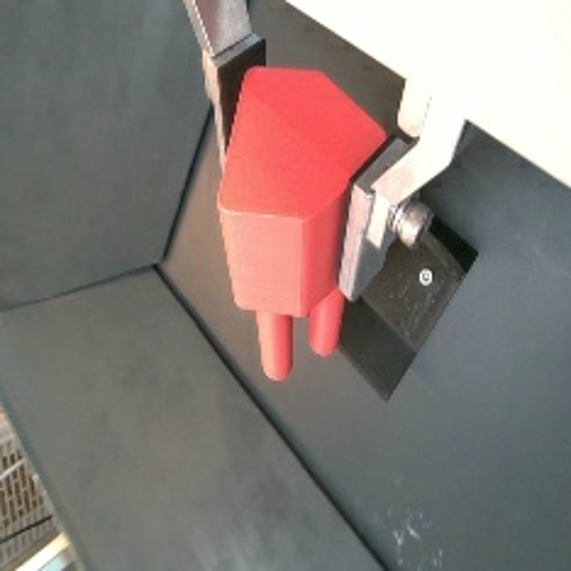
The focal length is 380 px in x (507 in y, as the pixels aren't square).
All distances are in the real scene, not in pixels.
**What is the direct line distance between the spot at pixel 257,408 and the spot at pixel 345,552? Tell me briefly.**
Just about 0.136 m.

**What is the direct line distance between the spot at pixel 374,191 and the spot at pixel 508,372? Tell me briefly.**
Just about 0.246 m.

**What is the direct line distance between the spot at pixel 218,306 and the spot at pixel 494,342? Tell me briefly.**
Just about 0.277 m.

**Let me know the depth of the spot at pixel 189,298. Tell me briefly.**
Close to 0.458 m.

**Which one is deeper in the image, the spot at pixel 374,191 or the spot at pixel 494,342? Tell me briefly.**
The spot at pixel 494,342, by depth.

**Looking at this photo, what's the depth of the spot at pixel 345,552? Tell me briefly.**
0.363 m.

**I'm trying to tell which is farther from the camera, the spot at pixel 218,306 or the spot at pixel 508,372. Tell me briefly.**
The farther one is the spot at pixel 218,306.

